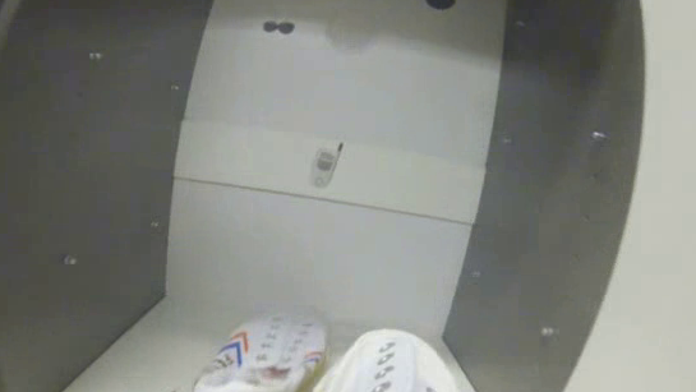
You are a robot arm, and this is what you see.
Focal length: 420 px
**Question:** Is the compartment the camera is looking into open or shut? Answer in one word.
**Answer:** Open

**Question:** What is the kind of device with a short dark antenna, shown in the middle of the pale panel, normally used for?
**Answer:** Making phone calls

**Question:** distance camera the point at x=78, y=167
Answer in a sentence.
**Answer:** From the lens, the point at x=78, y=167 is about 248 mm away.

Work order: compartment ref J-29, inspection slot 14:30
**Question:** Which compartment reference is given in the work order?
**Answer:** The compartment reference is J-29.

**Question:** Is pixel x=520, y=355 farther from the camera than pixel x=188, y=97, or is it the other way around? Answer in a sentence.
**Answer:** Of pixel x=520, y=355 and pixel x=188, y=97, the more remote from the camera is pixel x=188, y=97.

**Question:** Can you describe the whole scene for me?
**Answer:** The camera looks into a compartment with dark grey sides and a pale back panel. A small phone shape with an antenna and a dark shape like sunglasses show against the panel, and small shiny fittings dot the sides. At the bottom are two rounded white objects with rows of small marks, one of them with blue and orange chevrons.

